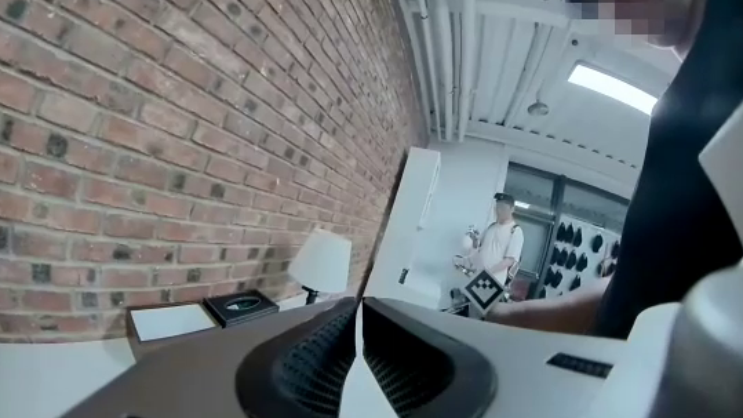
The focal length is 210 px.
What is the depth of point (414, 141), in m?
2.206
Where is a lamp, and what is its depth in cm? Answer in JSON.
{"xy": [320, 266], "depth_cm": 64.1}
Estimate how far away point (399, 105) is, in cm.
150.4
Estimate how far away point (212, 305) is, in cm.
46.7
